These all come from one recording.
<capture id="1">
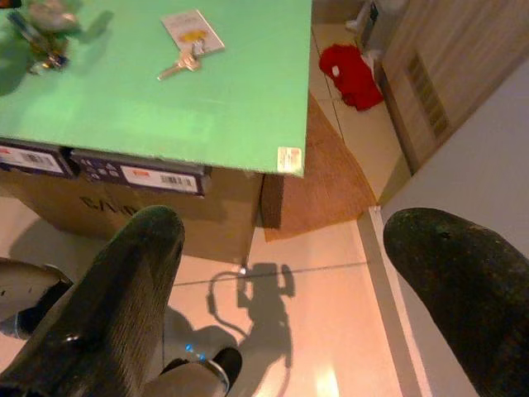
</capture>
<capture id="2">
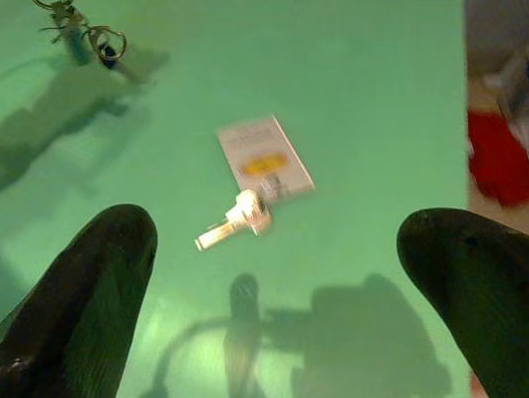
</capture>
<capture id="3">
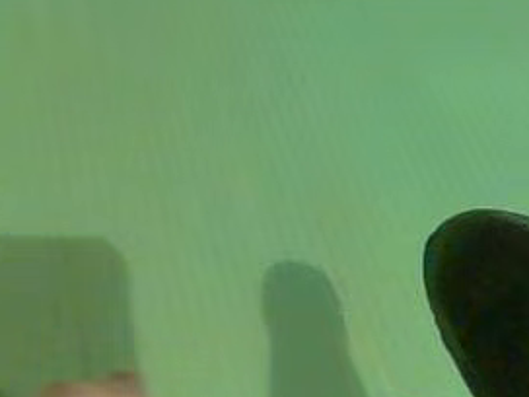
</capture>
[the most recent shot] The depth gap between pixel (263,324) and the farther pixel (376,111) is 0.03 metres.
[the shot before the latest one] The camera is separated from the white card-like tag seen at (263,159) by 0.28 metres.
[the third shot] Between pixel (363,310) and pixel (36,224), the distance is 0.07 metres.
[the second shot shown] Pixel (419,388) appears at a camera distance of 0.20 metres.
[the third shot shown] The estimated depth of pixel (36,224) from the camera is 0.16 metres.
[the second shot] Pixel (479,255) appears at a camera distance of 0.08 metres.
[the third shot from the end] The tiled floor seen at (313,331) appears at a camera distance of 0.76 metres.
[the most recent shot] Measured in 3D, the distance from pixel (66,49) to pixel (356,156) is 0.07 metres.
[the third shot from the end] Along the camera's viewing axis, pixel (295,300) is 0.79 metres out.
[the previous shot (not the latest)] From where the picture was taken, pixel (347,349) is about 0.21 metres away.
